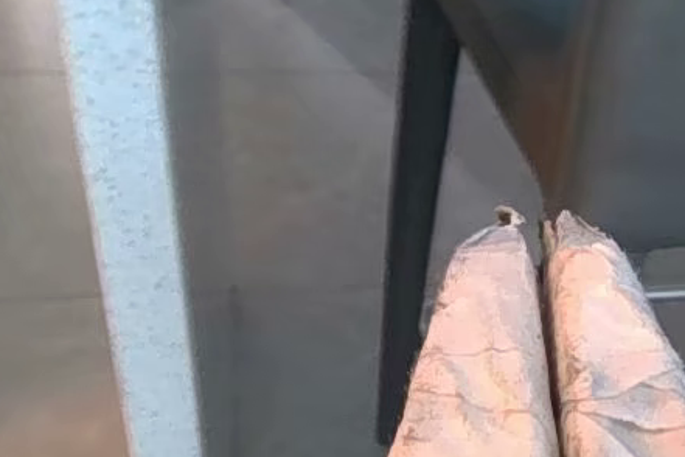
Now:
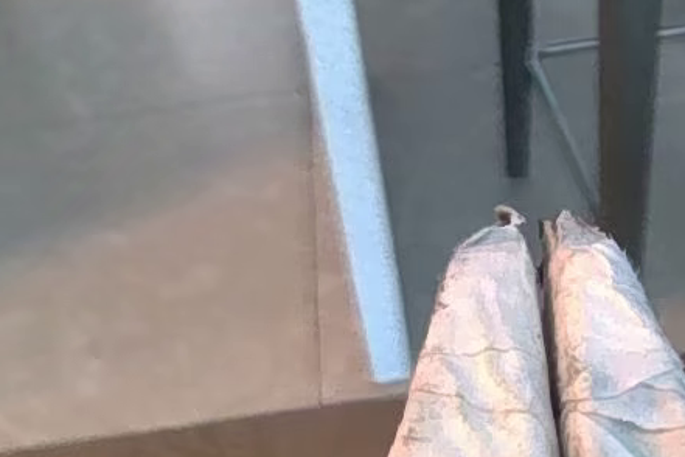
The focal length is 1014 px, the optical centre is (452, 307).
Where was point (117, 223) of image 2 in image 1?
out of view
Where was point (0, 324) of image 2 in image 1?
out of view
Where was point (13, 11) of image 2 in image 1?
out of view
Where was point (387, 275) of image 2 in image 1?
out of view
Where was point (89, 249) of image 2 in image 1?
out of view
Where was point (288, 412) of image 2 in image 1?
out of view
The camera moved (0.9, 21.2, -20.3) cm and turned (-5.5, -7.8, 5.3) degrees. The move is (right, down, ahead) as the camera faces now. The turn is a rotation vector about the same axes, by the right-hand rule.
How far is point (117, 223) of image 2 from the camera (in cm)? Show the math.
Match in image 1: out of view, so can't triangulate
Depth ≈ 131.9 cm
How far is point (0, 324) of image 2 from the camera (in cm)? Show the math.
Match in image 1: out of view, so can't triangulate
Depth ≈ 119.4 cm
